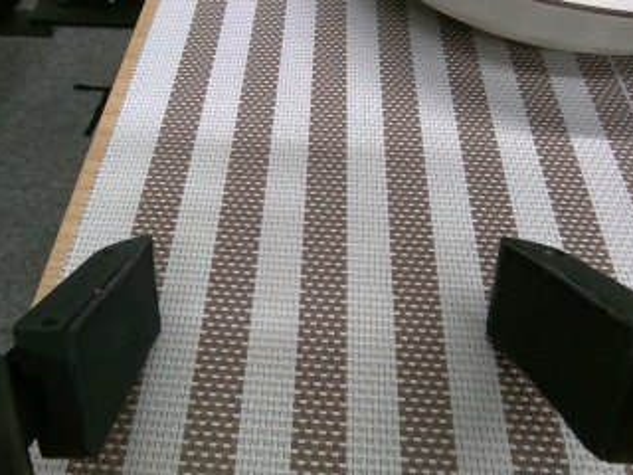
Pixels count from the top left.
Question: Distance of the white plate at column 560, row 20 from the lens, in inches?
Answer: Maybe 4.7 in.

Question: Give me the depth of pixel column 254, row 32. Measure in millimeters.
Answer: It's roughly 152 mm from the lens.

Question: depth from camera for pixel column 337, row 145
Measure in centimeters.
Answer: Pixel column 337, row 145 sits about 12.9 cm away.

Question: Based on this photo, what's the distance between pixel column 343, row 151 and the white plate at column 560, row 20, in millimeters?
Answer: ~67 mm

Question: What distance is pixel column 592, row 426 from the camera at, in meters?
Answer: Estimated at 0.068 m.

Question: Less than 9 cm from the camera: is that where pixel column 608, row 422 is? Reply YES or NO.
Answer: YES

